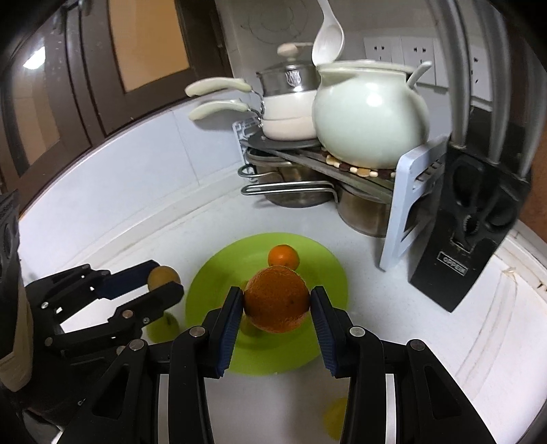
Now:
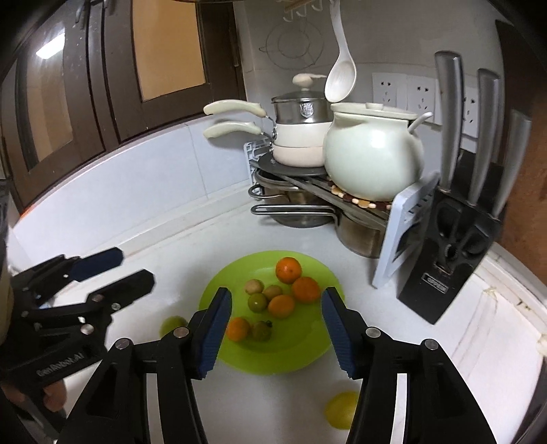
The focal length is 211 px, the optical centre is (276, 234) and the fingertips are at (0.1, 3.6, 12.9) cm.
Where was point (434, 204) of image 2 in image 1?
[447, 166]
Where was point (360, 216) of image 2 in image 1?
[360, 186]
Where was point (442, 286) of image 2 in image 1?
[461, 267]
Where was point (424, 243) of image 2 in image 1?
[437, 217]
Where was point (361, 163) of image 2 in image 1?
[356, 124]
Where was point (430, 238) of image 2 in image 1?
[444, 209]
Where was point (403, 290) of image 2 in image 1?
[416, 272]
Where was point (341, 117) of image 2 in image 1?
[328, 73]
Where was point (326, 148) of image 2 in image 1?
[316, 113]
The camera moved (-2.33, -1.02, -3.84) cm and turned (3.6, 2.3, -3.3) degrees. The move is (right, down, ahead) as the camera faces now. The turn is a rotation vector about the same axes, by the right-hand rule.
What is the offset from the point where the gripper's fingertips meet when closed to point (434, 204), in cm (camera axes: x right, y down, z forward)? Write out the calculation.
Match in image 1: (447, 166)
Lens distortion: too large to triangulate
Depth ≈ 17.4 cm
Right of the camera ≈ 16.6 cm
Down from the camera ≈ -3.2 cm
From the fingertips = (right, down, depth) − fingertips = (16.6, -3.2, 17.4) − (0.1, 3.6, 12.9) = (16.5, -6.8, 4.5) cm
Would the fingertips close on that exact spot? no
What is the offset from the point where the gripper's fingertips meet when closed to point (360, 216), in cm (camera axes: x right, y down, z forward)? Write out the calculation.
Match in image 1: (360, 186)
Lens distortion: too large to triangulate
Depth ≈ 26.6 cm
Right of the camera ≈ 11.3 cm
Down from the camera ≈ -2.4 cm
From the fingertips = (right, down, depth) − fingertips = (11.3, -2.4, 26.6) − (0.1, 3.6, 12.9) = (11.2, -6.0, 13.7) cm
Would the fingertips close on that exact spot? no
